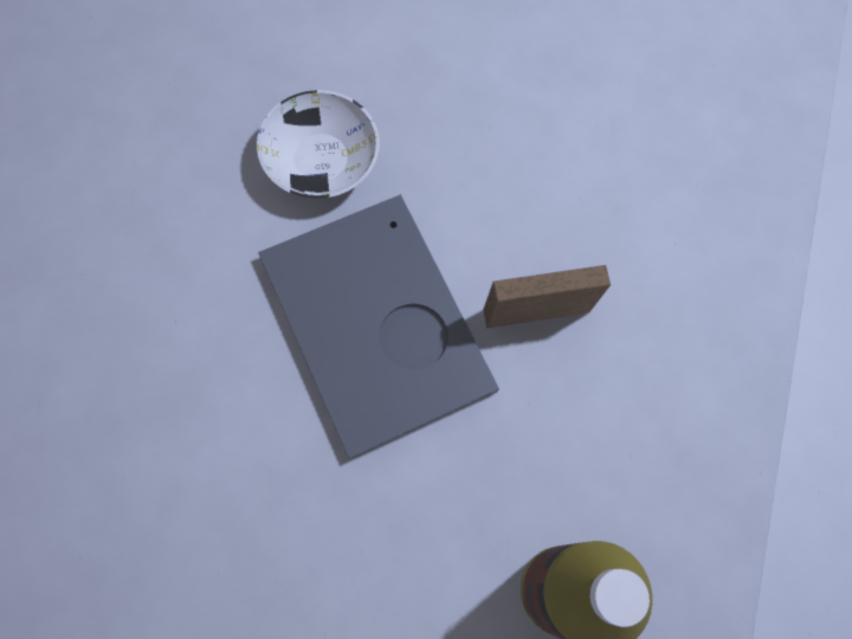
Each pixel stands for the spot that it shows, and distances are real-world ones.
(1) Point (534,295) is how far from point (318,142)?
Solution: 10 inches
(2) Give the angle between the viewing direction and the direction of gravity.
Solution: 18 degrees
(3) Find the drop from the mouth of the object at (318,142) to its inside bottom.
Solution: 1 inch
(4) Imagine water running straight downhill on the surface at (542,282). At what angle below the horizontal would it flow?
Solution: 0 degrees
